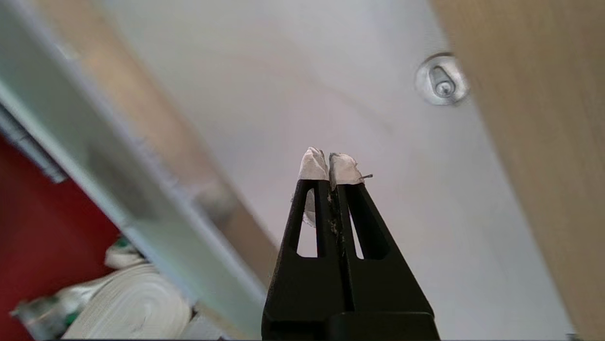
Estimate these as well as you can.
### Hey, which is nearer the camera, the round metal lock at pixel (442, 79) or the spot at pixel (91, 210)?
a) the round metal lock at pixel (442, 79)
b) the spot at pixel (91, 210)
a

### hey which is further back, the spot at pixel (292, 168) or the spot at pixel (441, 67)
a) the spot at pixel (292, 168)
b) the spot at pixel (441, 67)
a

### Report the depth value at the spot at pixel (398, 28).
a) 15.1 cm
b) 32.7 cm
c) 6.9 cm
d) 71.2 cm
b

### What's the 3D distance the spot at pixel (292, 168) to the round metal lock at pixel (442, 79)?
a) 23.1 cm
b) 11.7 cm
a

